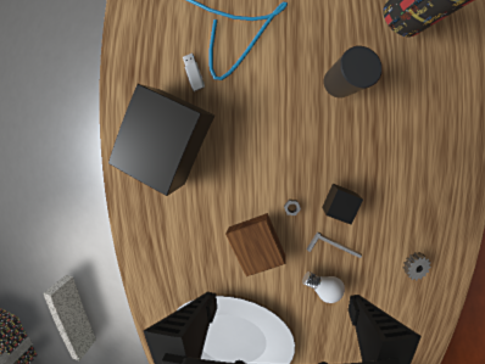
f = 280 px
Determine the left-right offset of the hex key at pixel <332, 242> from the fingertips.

right 56 mm

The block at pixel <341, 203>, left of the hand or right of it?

right

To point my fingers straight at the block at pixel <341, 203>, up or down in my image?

up

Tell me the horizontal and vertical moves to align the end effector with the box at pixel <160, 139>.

left 117 mm and up 93 mm

